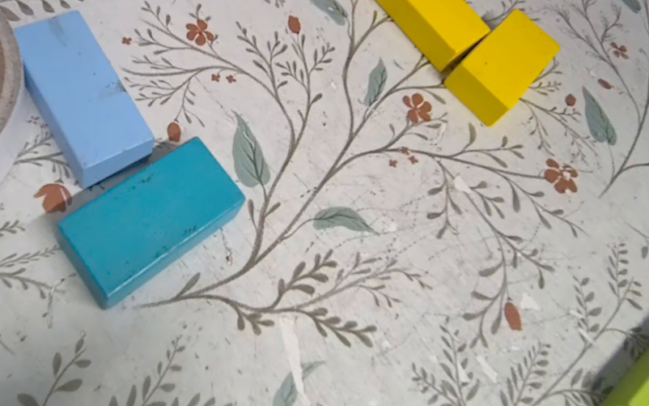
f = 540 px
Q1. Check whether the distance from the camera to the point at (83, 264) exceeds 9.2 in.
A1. no

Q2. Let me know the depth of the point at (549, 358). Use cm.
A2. 23.8 cm

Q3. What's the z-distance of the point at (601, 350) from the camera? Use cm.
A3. 25.0 cm

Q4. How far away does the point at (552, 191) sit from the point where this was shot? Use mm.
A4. 278 mm

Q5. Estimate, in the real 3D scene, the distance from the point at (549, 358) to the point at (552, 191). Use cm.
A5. 7.6 cm

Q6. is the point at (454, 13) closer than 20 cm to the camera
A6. no

